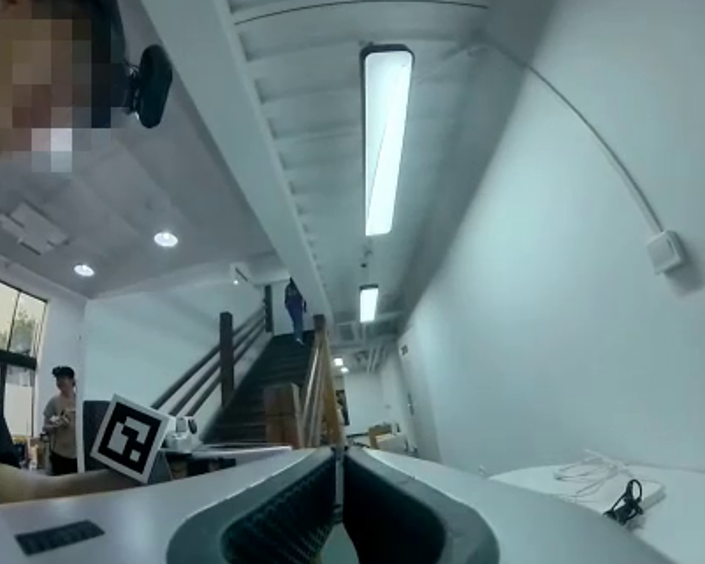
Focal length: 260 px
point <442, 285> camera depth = 231.7 centimetres
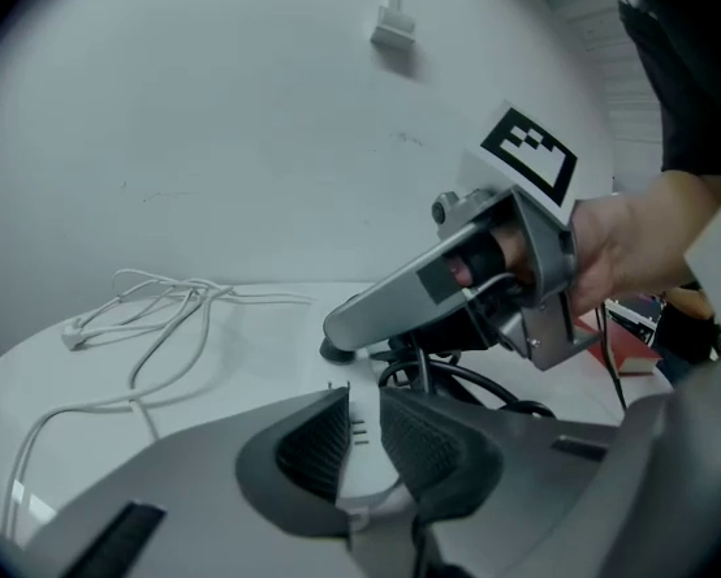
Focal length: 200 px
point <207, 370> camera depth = 14.8 centimetres
